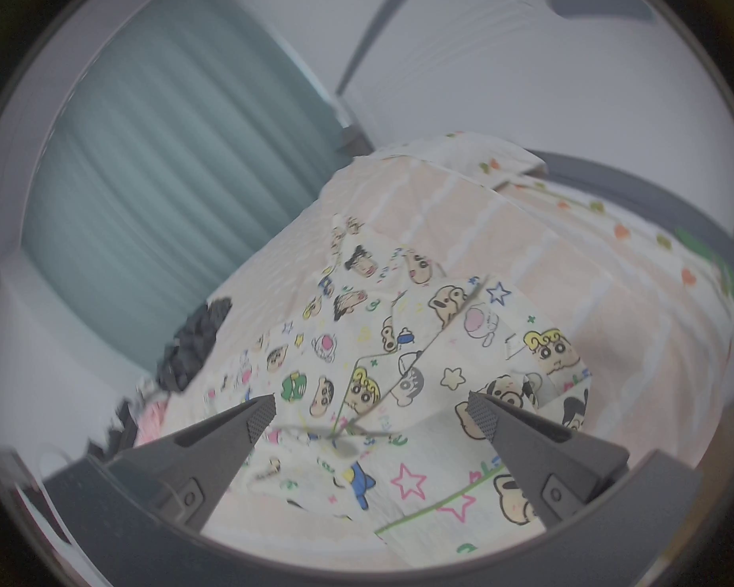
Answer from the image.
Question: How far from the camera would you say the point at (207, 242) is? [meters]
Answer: 1.273

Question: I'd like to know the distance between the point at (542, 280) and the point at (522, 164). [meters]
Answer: 0.296

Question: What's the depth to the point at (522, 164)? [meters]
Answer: 0.295

